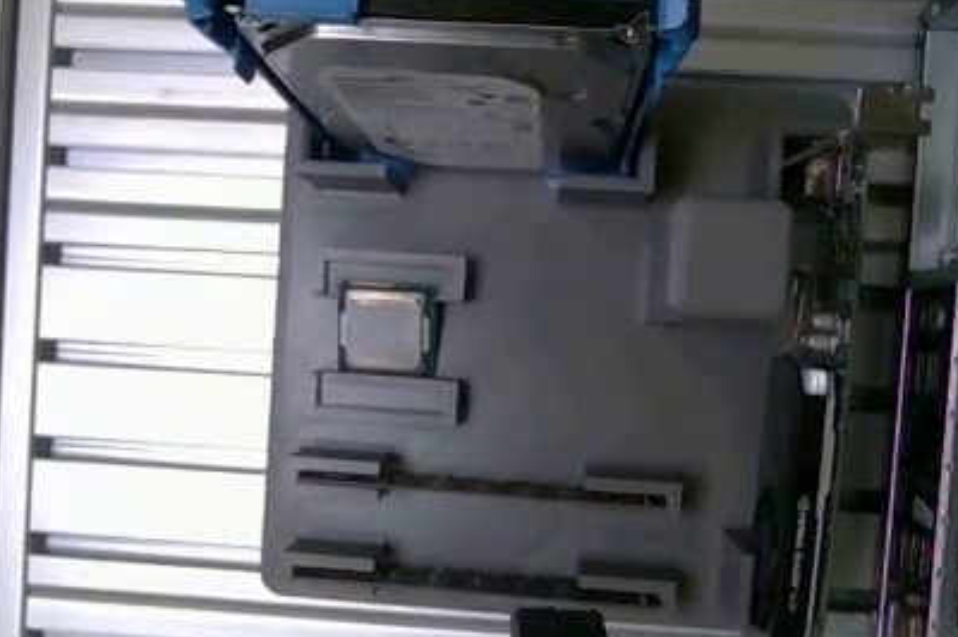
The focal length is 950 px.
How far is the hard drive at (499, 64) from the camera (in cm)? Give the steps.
True size ≈ 11.3 cm
Edges: (216, 44), (665, 76)
Size in the image = √((665 − 216)² + (76 − 44)²) = 450 px
Distance = focal length × true size ÷ size in the image = 950 × 11.3 ÷ 450 = 23.9 cm
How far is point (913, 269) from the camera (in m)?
0.353
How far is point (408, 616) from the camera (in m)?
0.376
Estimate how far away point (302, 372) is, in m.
0.367
